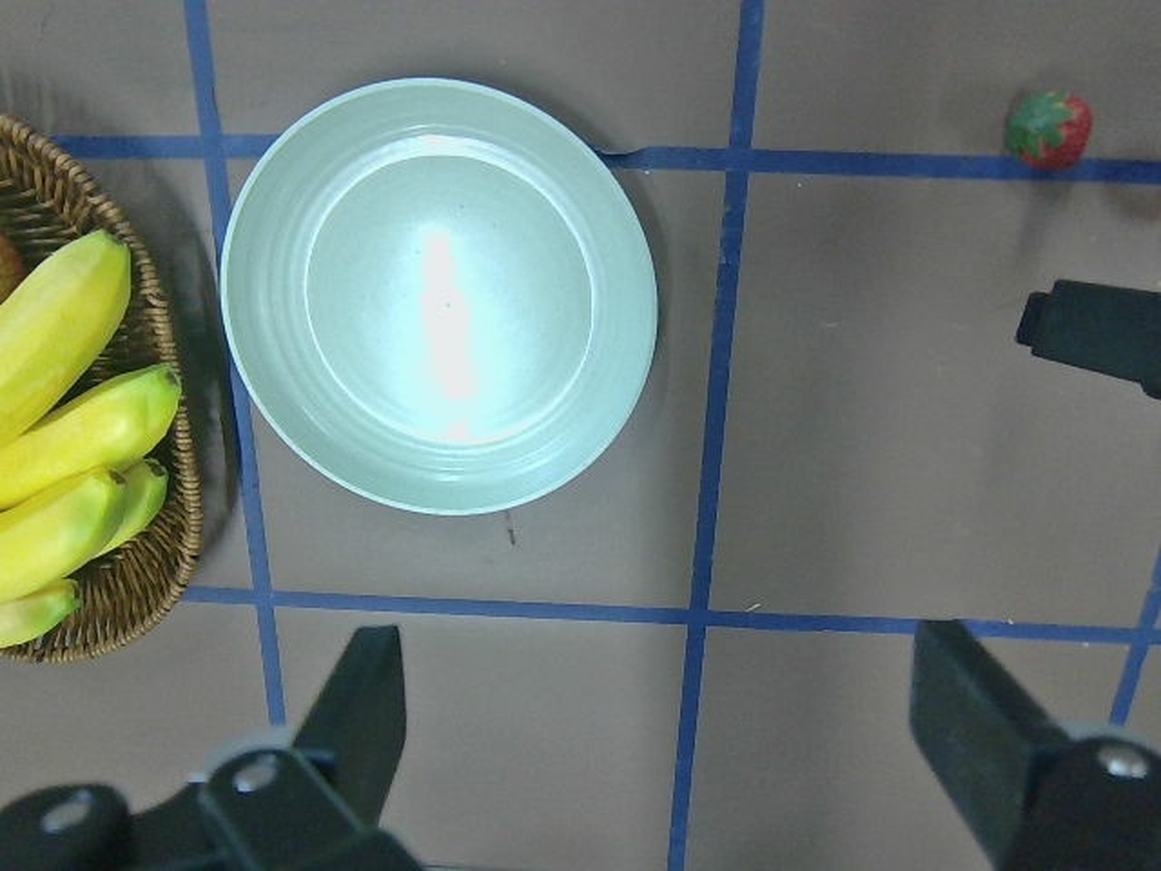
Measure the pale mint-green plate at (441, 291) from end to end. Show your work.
Real span ≈ 19.4 cm
Edges: (222, 296), (655, 296)
Span in the image = 655 - 222 = 433 px
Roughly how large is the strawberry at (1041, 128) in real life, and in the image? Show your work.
Real span ≈ 3.1 cm
Edges: (1008, 120), (1087, 139)
Span in the image = sqrt((1087 - 1008)^2 + (139 - 120)^2) = 81 px
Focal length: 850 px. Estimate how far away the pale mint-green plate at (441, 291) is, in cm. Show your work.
Depth = focal length * real span / span in the image = 850 * 19.4 / 433 = 38.1 cm
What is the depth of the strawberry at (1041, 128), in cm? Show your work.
Depth = focal length * real span / span in the image = 850 * 3.1 / 81 = 32.5 cm
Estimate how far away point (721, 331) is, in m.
0.404
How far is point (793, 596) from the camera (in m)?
0.454
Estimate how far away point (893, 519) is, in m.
0.436
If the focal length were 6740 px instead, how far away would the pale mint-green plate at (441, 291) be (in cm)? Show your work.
Depth = focal length * real span / span in the image = 6740 * 19.4 / 433 = 302.0 cm
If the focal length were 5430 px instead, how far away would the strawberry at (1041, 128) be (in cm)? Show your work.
Depth = focal length * real span / span in the image = 5430 * 3.1 / 81 = 207.8 cm
